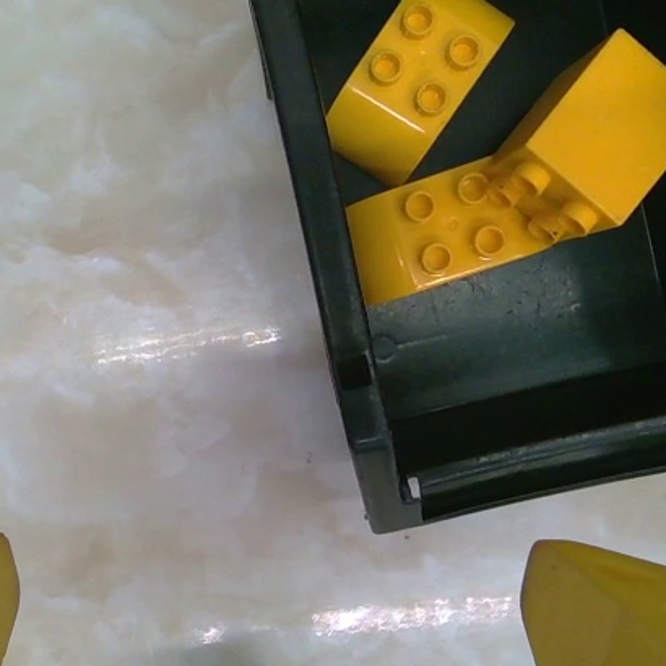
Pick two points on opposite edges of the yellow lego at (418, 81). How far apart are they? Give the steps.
Real span ≈ 3.1 cm
Opposite edges: (370, 48), (457, 108)
Span in the image = √((457 - 370)² + (108 - 48)²) = 106 px
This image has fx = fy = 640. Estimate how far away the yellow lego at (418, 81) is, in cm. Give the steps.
Distance = focal length · real span / span in the image = 640 · 3.1 / 106 = 18.7 cm
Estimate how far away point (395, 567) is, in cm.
22.1
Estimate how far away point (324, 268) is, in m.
0.14
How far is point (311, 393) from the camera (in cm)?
21.9
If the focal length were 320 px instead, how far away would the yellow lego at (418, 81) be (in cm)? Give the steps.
Distance = focal length · real span / span in the image = 320 · 3.1 / 106 = 9.4 cm
